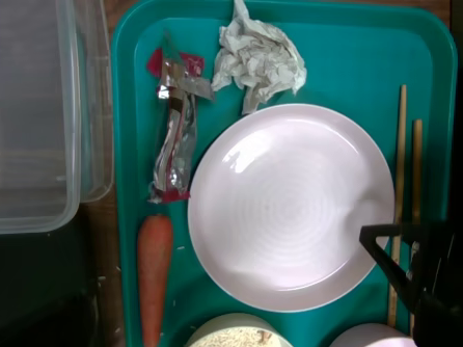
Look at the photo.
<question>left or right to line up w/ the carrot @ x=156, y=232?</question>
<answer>Left.</answer>
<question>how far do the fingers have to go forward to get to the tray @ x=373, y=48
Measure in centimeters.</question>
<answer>Roughly 26.4 centimeters.</answer>
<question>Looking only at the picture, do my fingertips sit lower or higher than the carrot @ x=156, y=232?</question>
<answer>Lower.</answer>
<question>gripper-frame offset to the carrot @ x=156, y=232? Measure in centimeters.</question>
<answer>Left: 8.1 centimeters; down: 8.2 centimeters; forward: 16.2 centimeters.</answer>
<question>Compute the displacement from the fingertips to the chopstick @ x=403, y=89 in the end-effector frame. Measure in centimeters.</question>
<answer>Right: 13.9 centimeters; up: 1.6 centimeters; forward: 25.5 centimeters.</answer>
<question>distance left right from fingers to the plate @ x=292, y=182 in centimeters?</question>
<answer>Right: 3.4 centimeters.</answer>
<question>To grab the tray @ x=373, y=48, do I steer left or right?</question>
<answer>Right.</answer>
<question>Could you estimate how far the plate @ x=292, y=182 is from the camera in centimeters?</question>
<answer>Roughly 31.2 centimeters.</answer>
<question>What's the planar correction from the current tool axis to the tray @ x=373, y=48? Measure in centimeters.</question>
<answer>Right: 10.8 centimeters; up: 5.2 centimeters.</answer>
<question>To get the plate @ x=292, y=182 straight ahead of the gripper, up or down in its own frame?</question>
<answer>Down.</answer>
